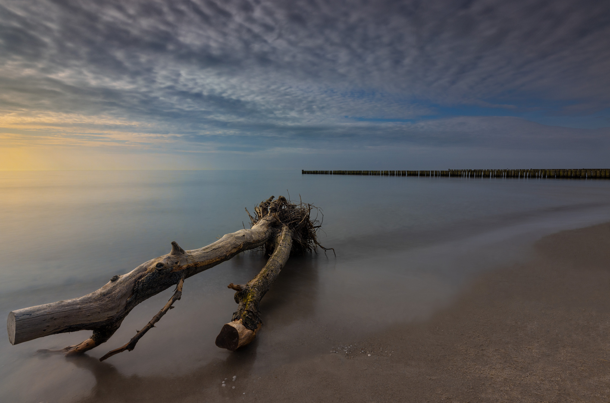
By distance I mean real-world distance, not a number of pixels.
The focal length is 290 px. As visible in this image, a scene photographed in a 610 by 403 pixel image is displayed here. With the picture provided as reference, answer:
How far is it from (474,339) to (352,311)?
1481mm

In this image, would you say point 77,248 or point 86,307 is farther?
point 77,248

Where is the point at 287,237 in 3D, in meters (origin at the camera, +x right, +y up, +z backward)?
(-0.37, -0.76, -6.09)

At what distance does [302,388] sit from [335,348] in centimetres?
67

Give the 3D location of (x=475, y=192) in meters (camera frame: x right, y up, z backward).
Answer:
(15.66, 0.84, -26.45)

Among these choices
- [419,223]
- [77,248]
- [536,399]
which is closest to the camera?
[536,399]

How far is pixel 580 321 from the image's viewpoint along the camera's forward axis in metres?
3.42

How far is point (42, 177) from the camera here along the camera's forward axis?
229ft

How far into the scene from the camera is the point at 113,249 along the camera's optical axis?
819 cm

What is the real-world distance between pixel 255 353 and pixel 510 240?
7.87 m

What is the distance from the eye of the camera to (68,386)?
9.00 ft

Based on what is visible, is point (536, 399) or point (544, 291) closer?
point (536, 399)

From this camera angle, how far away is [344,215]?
13.9m

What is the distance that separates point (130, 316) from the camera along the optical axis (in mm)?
4125

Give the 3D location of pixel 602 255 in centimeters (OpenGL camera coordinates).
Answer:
(601, -110, -580)

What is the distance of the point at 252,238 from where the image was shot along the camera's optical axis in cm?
535

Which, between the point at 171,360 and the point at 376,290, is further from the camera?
the point at 376,290

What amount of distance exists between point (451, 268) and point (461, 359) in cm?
333

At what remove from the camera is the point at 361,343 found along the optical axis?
323 centimetres

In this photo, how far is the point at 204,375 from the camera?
9.19 feet

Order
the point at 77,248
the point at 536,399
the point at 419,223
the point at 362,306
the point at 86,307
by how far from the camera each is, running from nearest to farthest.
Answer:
the point at 536,399 < the point at 86,307 < the point at 362,306 < the point at 77,248 < the point at 419,223

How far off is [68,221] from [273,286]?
12.0 metres

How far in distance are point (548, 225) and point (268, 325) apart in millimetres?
10691
